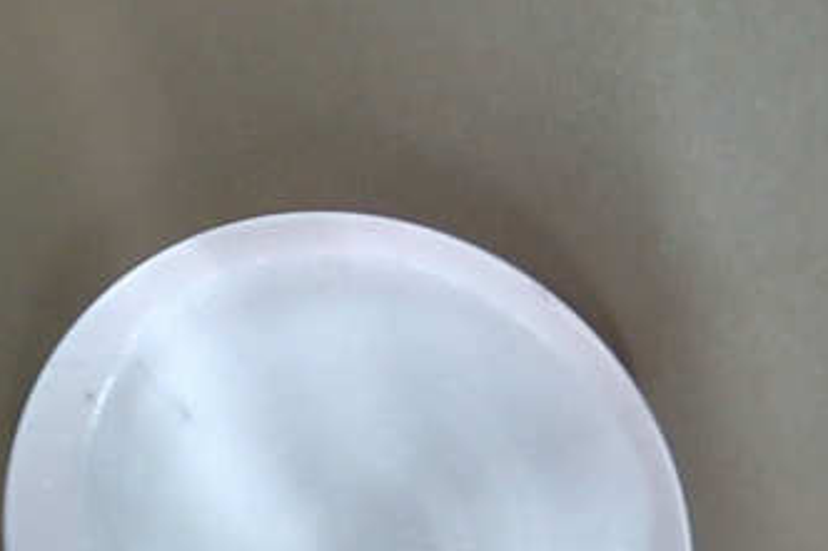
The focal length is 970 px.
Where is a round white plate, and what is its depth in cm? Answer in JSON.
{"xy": [305, 385], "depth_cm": 25.8}
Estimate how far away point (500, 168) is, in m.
0.245
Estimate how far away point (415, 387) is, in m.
0.252
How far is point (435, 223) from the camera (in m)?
0.250
